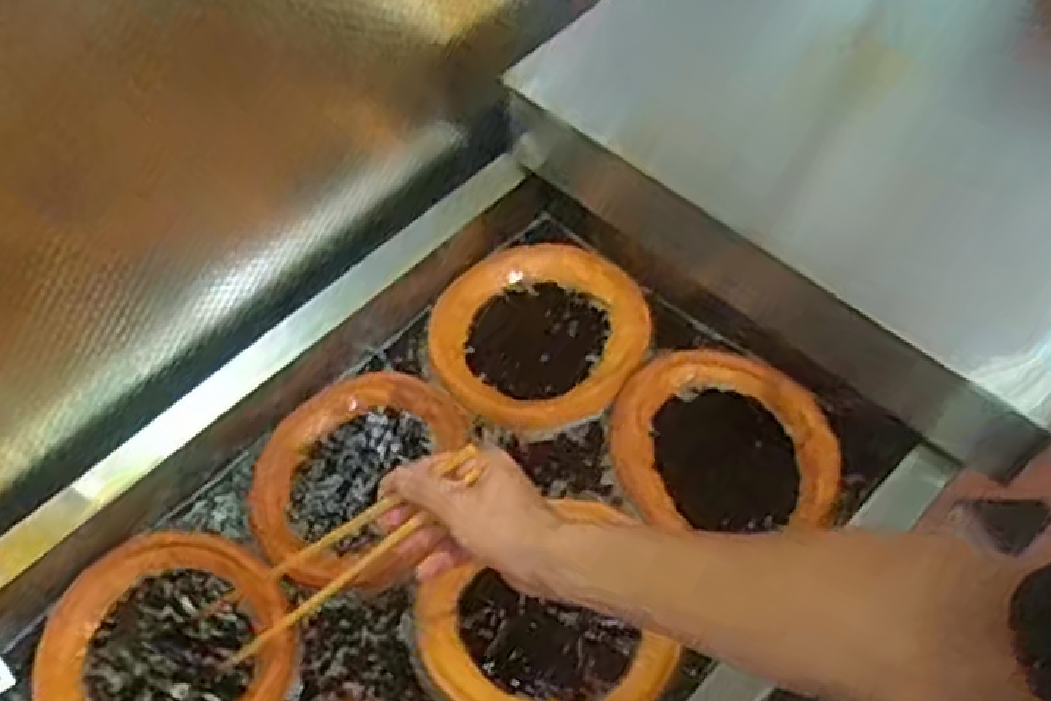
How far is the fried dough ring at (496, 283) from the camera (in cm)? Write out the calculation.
Edge pixels: (425, 340), (651, 340)
True size ≈ 24.0 cm
Apparent size = 651 − 425 = 226 px
Focal length ≈ 950 px
Depth = focal length × true size ÷ apparent size = 950 × 24.0 ÷ 226 = 100.9 cm
